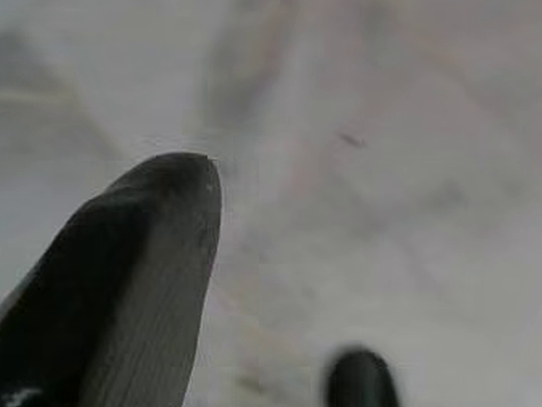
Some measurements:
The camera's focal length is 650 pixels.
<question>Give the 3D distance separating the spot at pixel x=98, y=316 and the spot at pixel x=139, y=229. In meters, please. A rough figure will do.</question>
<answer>0.01</answer>
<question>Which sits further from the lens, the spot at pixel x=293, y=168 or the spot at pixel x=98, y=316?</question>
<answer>spot at pixel x=293, y=168</answer>
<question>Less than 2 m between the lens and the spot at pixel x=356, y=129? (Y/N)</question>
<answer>Y</answer>
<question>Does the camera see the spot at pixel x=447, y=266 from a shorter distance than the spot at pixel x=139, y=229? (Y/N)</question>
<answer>N</answer>
